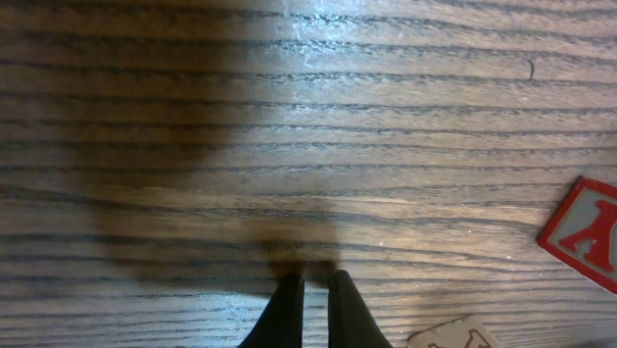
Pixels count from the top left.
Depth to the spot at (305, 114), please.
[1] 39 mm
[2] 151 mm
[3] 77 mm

3

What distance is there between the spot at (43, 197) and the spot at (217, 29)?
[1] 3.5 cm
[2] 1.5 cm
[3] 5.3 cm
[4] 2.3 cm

3

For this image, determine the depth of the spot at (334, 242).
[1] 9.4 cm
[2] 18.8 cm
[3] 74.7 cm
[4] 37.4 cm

1

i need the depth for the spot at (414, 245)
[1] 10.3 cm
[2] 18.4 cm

1

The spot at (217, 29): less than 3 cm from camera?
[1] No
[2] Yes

1

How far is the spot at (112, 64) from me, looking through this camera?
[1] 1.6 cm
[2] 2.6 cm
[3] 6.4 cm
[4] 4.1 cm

3

